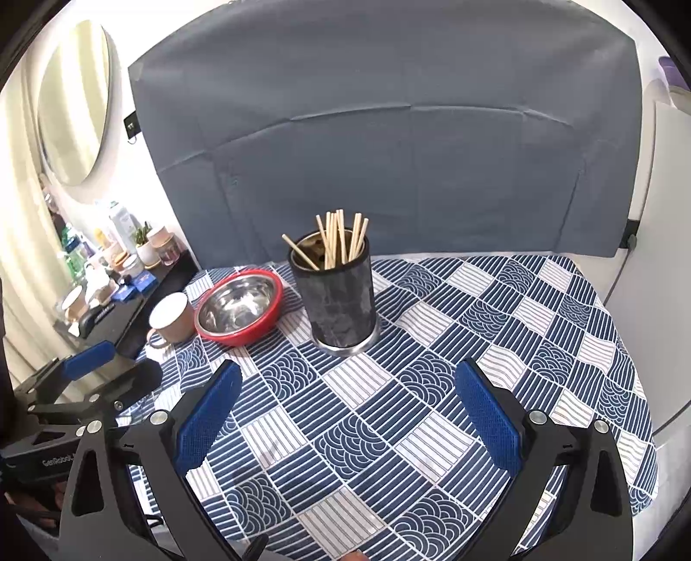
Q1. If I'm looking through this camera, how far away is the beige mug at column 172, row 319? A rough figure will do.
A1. 43 cm

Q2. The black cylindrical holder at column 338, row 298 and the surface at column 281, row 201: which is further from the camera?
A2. The surface at column 281, row 201

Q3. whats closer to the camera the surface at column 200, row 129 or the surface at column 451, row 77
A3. The surface at column 451, row 77

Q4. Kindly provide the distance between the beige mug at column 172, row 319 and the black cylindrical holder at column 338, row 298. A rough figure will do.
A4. 34 cm

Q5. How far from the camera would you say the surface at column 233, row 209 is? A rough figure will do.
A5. 54 cm

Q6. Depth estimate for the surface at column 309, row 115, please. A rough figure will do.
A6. 39 cm

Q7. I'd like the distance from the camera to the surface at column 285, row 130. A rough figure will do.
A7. 41 cm

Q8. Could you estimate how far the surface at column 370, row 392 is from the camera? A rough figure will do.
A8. 35 cm

